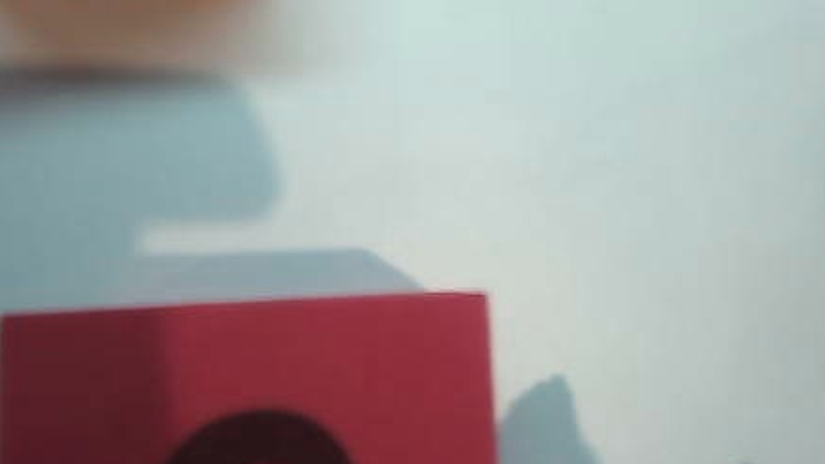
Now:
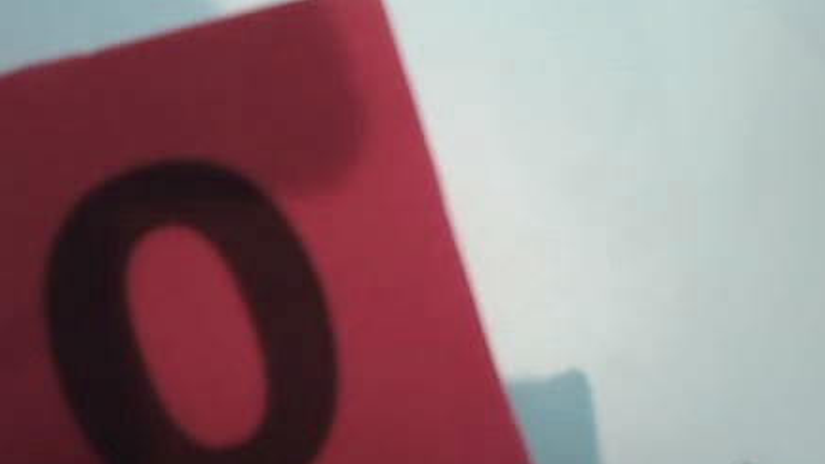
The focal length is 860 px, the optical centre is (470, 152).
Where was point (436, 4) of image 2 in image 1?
[515, 184]
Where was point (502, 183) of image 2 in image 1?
[575, 349]
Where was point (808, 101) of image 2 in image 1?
out of view
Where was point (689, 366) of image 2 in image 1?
out of view
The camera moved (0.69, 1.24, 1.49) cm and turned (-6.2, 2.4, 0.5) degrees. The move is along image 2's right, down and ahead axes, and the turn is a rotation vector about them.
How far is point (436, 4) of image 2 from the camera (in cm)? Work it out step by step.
Match in image 1: (515, 184)
Lens distortion: small
Without the rotation = (515, 184) rotated by (6.2, -2.4, -0.5) degrees = (479, 91)
Disparity in y = 91 - 4 = 87 px
Pixels from centre = 91 - 152 = -61 px
Depth = (focal length · move down - pixels from centre · move ahead) / disparity = (860 · 1.24 - (-61) · 1.49) / 87 = (1066.4 - (-90.89)) / 87 = 1157.29 / 87 = 13.3 cm
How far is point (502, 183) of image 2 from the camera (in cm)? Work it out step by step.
Match in image 1: (575, 349)
Lens distortion: small
Without the rotation = (575, 349) rotated by (6.2, -2.4, -0.5) degrees = (538, 252)
Disparity in y = 252 - 183 = 69 px
Pixels from centre = 252 - 152 = 100 px
Depth = (focal length · move down - pixels from centre · move ahead) / disparity = (860 · 1.24 - 100 · 1.49) / 69 = (1066.4 - 149) / 69 = 917.4 / 69 = 13.3 cm
